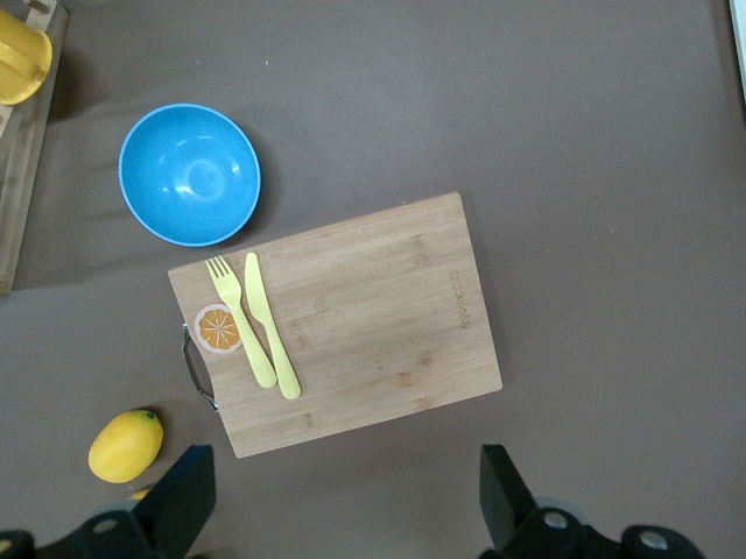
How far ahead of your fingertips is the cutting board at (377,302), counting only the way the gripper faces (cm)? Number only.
34.2
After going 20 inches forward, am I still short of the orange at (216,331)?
No
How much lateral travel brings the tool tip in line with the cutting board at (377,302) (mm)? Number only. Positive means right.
10
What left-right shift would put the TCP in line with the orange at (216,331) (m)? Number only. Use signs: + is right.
-0.168
